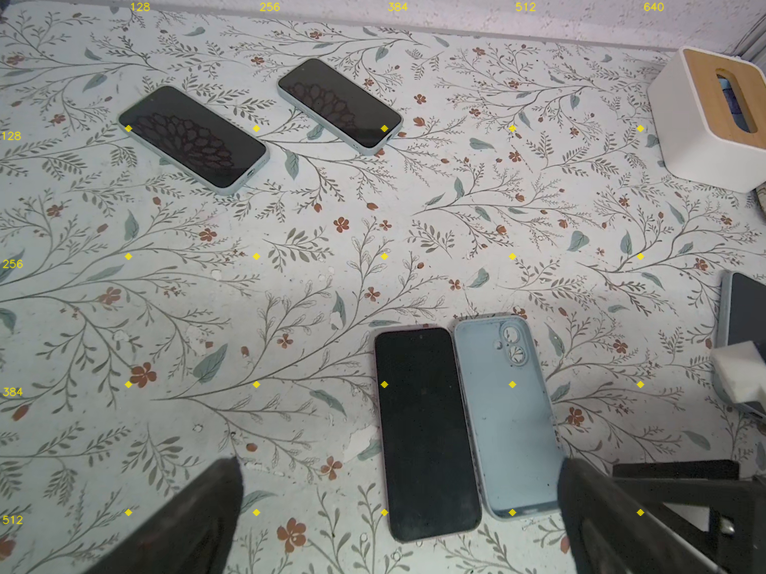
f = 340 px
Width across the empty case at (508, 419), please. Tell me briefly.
The breadth of the empty case at (508, 419) is about 0.076 m.
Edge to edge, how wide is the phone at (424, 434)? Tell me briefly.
To grasp the phone at (424, 434), the gripper must open about 0.071 m.
